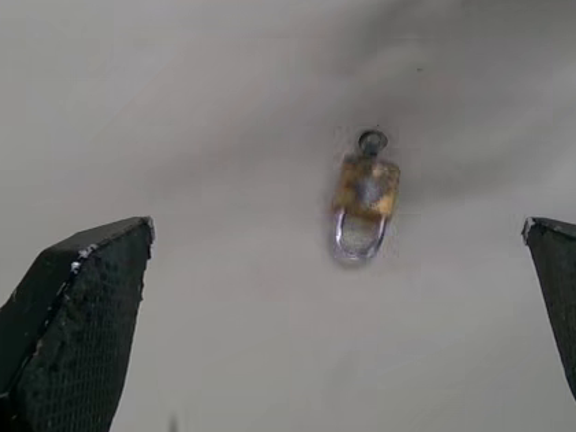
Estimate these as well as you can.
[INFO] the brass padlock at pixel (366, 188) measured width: 2 centimetres
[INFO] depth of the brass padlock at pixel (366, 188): 21 centimetres
